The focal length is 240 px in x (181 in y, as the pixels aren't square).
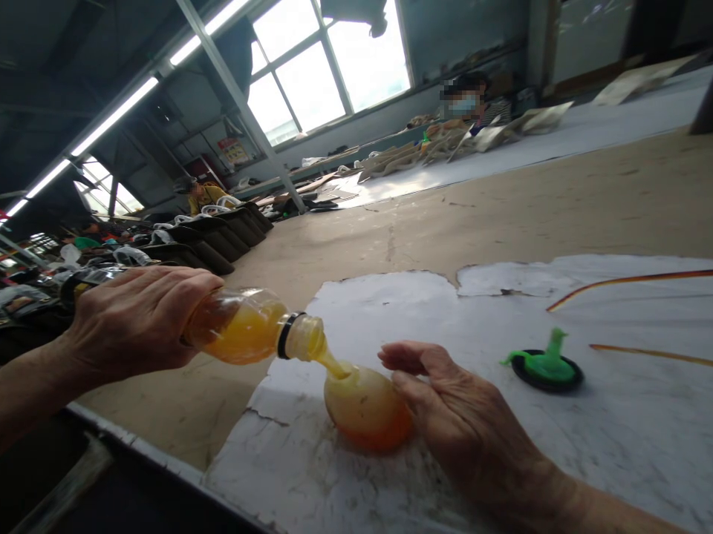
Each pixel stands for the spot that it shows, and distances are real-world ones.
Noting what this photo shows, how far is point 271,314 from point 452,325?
0.771 feet

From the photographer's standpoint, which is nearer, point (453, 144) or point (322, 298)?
point (322, 298)

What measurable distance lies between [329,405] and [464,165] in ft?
3.741

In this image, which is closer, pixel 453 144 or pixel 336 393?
pixel 336 393

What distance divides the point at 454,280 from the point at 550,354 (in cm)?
18.3

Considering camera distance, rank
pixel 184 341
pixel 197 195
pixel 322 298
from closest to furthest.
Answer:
pixel 184 341, pixel 322 298, pixel 197 195

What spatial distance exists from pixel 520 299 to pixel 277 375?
309 mm

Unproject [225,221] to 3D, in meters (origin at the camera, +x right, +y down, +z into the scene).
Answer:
(-0.421, -0.198, 0.699)

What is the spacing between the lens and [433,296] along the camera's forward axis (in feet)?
1.197

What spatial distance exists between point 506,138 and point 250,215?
3.453ft

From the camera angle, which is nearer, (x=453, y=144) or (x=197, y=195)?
(x=453, y=144)

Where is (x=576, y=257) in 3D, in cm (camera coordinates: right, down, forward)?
(26.5, -1.6, 37.7)

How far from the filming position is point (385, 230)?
0.630 m

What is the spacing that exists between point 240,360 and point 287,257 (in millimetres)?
518

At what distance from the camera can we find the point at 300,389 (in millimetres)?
256

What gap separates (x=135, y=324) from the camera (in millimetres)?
110

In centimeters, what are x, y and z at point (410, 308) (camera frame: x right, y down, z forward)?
(6.8, 7.5, 35.3)

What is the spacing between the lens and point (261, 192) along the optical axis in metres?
4.198

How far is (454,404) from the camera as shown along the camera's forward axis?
16.0cm

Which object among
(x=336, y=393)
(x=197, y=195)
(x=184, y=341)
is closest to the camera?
(x=184, y=341)

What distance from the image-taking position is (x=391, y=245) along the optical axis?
0.556m

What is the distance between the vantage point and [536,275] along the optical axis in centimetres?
36.2

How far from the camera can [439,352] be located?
0.623 ft
